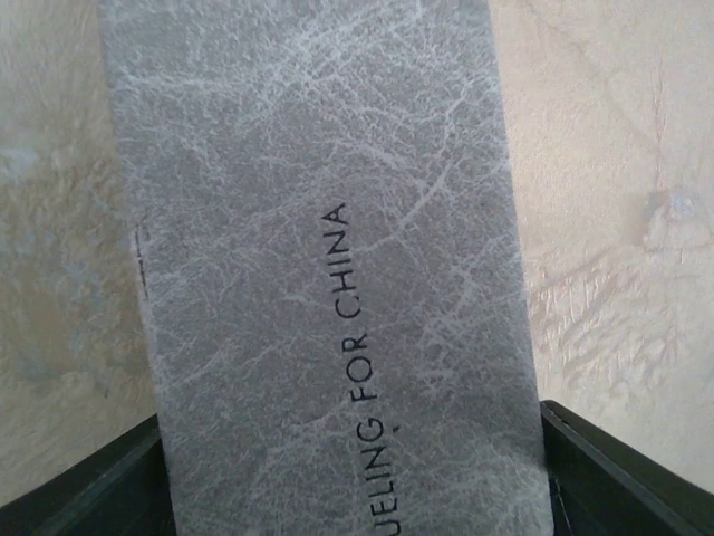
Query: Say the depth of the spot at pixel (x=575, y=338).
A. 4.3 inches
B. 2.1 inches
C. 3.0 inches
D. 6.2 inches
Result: D.
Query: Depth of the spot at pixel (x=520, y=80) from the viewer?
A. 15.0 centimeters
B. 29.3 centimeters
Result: A.
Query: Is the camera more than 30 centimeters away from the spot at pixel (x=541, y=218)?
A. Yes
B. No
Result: B.
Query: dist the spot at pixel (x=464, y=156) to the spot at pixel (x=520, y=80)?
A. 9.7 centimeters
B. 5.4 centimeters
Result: A.
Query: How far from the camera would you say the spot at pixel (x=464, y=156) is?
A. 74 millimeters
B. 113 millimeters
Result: A.
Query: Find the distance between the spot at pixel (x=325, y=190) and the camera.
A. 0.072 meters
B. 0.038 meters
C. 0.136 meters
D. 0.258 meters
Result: A.
